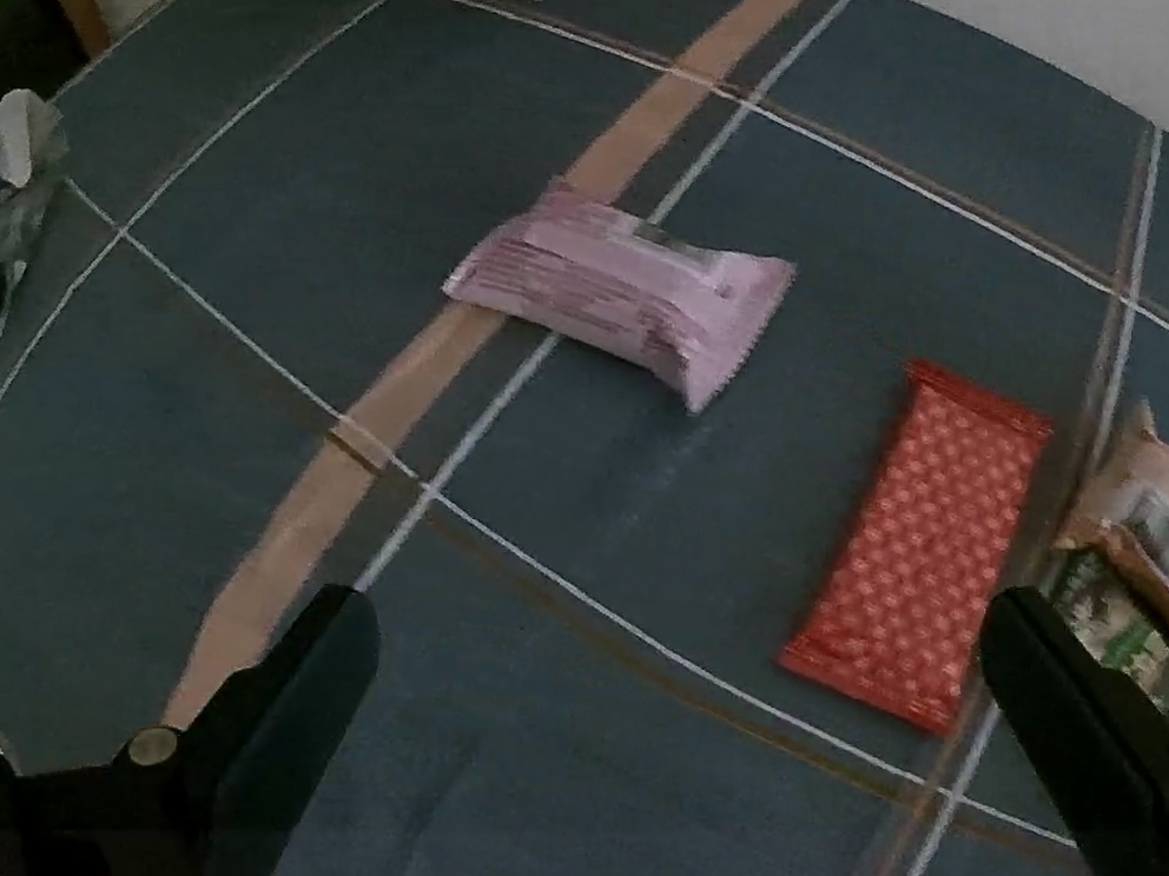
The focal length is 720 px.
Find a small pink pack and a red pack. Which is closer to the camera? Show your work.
Small pink pack: at (575, 265), depth ≈ 24.0 cm
Red pack: at (890, 632), depth ≈ 21.3 cm
Comparison: 21.3 < 24.0
Closer to the camera: red pack
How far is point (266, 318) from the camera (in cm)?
26.4
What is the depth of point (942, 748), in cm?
20.2
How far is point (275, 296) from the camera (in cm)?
26.9
